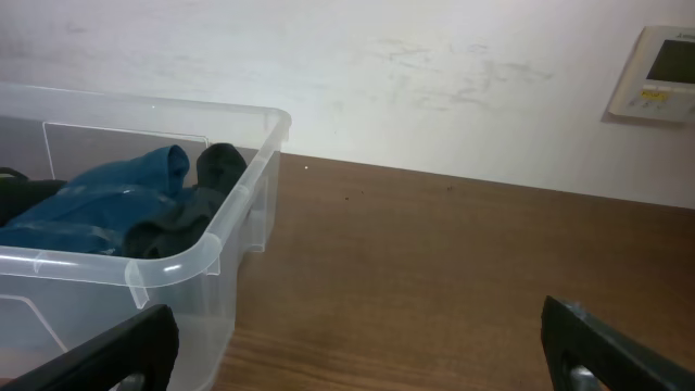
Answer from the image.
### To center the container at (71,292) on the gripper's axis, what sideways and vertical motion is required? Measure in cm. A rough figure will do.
left by 14 centimeters and down by 5 centimeters

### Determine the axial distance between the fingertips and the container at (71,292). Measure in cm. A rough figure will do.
7 centimeters

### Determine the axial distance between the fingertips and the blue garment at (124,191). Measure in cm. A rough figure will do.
23 centimeters

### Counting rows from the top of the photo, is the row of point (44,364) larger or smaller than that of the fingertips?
larger

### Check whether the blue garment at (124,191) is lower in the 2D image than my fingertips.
no

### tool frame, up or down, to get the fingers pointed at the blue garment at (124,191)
down

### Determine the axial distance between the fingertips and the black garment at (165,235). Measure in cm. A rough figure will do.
14 centimeters

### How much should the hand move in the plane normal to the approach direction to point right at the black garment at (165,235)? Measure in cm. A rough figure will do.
left by 12 centimeters and down by 6 centimeters

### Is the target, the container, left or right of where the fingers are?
left

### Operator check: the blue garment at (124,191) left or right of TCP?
left

